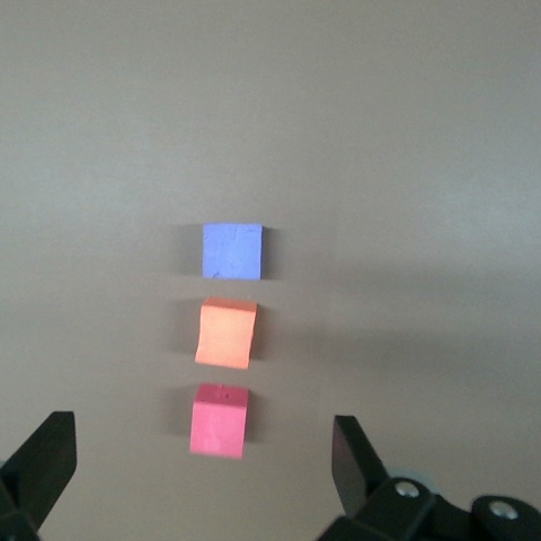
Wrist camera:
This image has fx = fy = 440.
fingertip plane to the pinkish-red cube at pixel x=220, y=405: 31.1cm.
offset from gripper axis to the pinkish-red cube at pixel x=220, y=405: 0.4cm left, then 10.9cm down.
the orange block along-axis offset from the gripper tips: 30.7cm.
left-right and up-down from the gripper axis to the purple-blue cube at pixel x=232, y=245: 1.0cm right, then 6.8cm up.
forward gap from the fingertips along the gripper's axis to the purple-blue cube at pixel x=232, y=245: 30.4cm.
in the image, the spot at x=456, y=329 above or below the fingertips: Above.
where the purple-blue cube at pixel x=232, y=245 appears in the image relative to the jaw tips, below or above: Above.
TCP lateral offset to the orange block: 0.4cm right.
